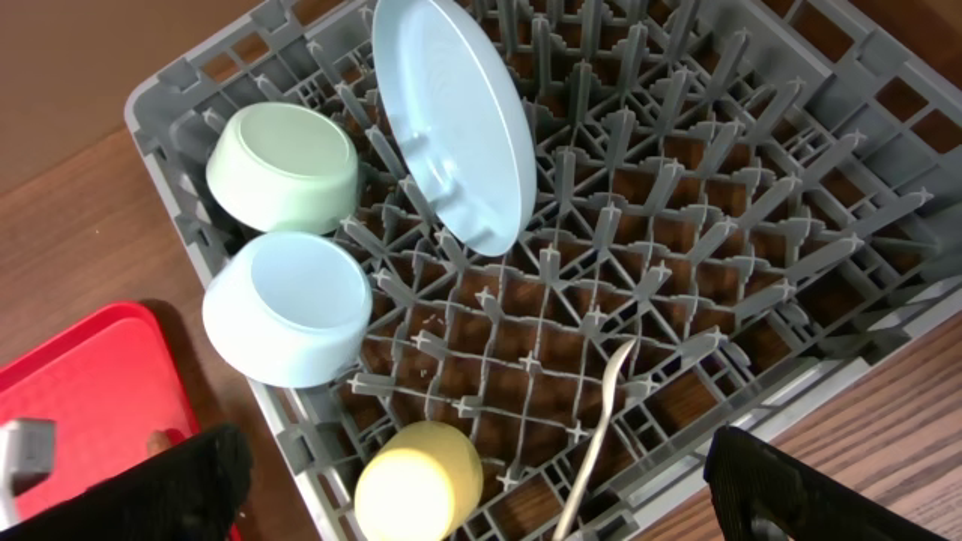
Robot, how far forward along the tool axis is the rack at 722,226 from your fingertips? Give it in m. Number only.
0.232
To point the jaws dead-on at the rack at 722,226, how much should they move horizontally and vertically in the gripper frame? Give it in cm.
right by 16.1; down by 3.6
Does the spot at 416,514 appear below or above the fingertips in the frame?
below
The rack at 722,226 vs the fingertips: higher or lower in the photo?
higher
